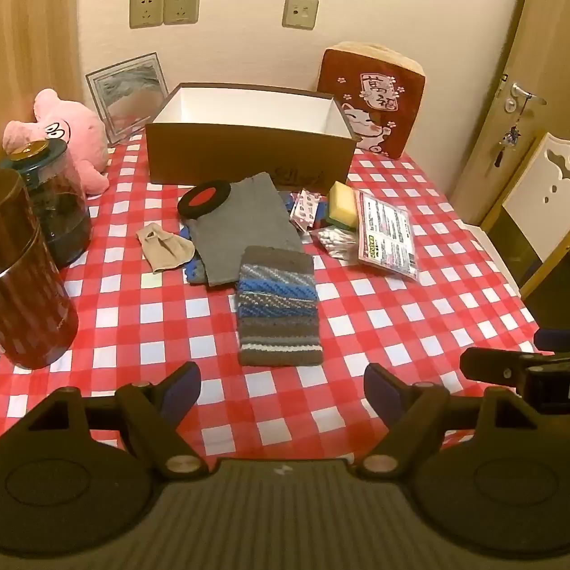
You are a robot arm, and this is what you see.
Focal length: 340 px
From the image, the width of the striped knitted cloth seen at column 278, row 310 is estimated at 9.8 centimeters.
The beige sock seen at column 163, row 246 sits 43.3 centimeters from the camera.
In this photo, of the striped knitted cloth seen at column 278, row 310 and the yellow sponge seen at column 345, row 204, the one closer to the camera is the striped knitted cloth.
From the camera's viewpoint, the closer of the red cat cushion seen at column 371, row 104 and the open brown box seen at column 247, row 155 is the open brown box.
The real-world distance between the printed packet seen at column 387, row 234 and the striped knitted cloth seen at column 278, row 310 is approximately 21.5 centimeters.
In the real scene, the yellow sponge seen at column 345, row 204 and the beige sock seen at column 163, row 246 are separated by 26.7 centimeters, point to point.
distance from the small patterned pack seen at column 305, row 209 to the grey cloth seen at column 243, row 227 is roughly 9.6 centimeters
